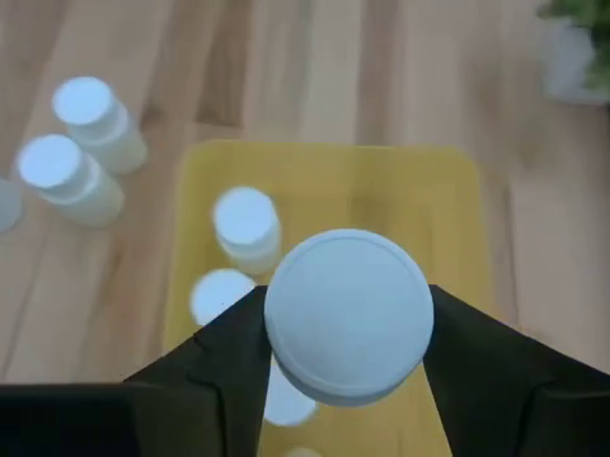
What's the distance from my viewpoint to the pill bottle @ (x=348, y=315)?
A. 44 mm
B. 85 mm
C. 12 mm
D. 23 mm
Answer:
B
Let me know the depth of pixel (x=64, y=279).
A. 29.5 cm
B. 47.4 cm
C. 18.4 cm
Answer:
A
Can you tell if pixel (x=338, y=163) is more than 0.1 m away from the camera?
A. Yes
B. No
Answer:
A
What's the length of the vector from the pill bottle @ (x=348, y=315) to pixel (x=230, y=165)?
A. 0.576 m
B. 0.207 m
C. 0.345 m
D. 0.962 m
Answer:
B
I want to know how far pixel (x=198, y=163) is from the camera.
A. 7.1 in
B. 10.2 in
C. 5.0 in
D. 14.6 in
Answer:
B
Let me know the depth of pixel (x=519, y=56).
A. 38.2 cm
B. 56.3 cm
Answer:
A
